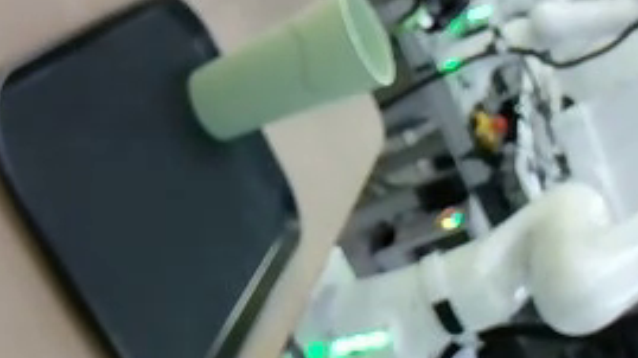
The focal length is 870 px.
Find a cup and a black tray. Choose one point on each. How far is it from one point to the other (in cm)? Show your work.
Cup: pixel (321, 58), depth ≈ 68.1 cm
Black tray: pixel (167, 228), depth ≈ 63.2 cm
Offset across the image ≈ 17.4 cm
Depth offset = 68.1 − 63.2 = 4.9 cm
Total distance = √(offset across the image² + depth offset²) = √(17.4² + 4.9²) = 18.1 cm
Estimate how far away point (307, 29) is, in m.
0.68
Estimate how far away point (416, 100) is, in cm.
255.7
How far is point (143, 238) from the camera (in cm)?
59.9
